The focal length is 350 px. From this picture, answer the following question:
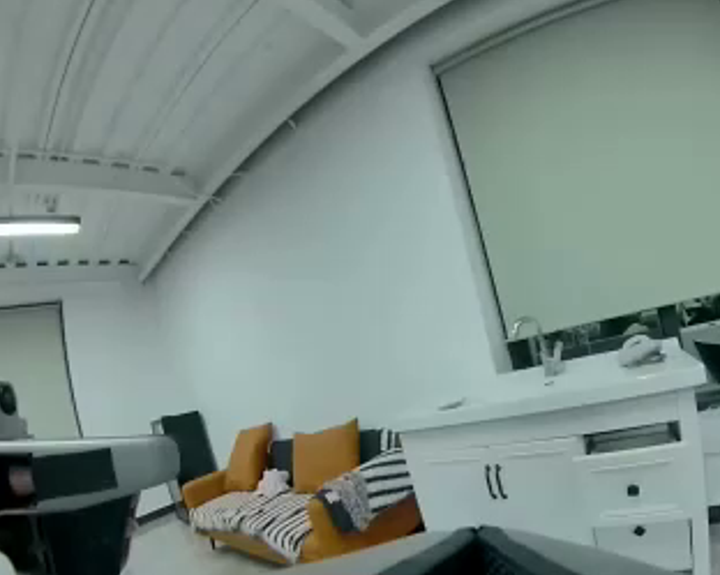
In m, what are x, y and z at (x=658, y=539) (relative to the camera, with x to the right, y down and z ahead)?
(0.819, 0.714, 0.579)

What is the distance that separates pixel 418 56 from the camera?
1912mm

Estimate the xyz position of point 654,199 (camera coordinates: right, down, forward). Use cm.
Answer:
(122.7, -45.5, 117.4)

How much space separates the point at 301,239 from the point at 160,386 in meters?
3.42

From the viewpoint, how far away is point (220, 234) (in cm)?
324.8

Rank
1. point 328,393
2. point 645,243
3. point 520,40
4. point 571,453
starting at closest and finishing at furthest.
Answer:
point 571,453, point 645,243, point 520,40, point 328,393

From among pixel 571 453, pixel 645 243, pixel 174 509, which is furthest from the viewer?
pixel 174 509

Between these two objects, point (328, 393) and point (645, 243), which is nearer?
point (645, 243)

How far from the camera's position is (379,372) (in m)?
1.92

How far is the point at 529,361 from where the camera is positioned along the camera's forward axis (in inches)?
64.92

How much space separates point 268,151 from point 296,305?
1.25 metres

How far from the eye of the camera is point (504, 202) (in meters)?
1.67

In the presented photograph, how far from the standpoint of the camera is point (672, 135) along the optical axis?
1.12m

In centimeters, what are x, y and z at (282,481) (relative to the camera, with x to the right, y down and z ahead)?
(-56.8, 122.7, 213.4)

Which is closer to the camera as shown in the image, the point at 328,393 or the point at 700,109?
the point at 700,109

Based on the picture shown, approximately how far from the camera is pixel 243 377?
293.5 cm

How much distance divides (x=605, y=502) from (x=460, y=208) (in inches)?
56.48

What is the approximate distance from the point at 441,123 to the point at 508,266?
2.879 feet

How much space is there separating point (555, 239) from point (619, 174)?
1.410ft

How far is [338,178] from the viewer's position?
2.23 metres

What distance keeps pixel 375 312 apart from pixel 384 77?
140.4 centimetres

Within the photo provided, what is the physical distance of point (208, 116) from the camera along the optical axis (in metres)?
2.50

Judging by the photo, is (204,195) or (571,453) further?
(204,195)
